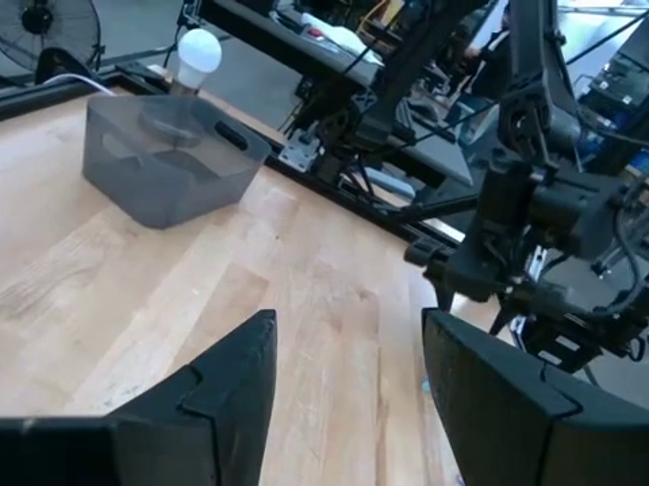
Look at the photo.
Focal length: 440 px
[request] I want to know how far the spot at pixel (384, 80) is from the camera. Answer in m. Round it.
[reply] Looks like 0.64 m.
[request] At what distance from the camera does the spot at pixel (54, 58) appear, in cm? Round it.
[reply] About 60 cm from the camera.
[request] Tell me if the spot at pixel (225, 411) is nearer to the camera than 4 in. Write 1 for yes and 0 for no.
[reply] 1
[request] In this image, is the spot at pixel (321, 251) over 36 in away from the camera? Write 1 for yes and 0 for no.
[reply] 0
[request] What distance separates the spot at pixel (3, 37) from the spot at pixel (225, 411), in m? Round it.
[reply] Around 2.77 m.
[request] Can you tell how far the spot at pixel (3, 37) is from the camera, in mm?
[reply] 2090 mm from the camera.
